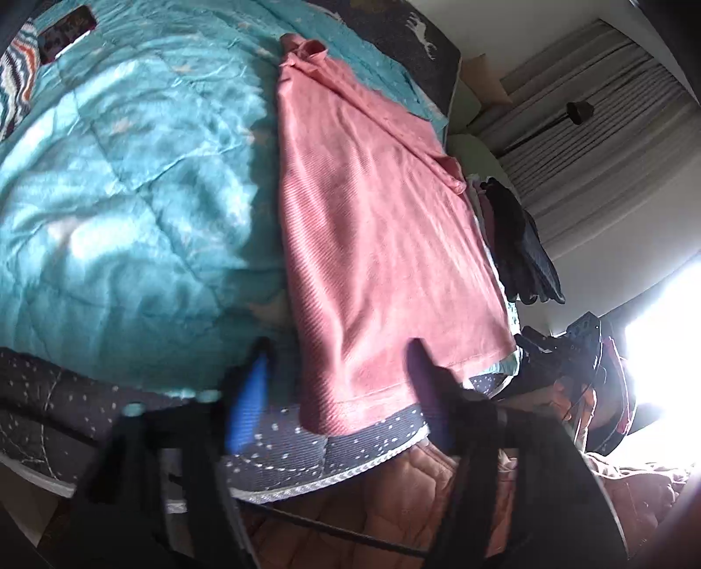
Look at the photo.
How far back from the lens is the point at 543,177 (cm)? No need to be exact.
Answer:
107 centimetres.
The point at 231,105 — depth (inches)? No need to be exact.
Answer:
Its depth is about 7 inches.
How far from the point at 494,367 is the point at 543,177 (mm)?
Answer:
1364 millimetres or so.
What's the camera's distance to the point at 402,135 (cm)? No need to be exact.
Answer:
That's 35 centimetres.
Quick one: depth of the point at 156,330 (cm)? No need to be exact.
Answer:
9 centimetres or so.
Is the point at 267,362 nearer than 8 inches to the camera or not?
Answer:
yes
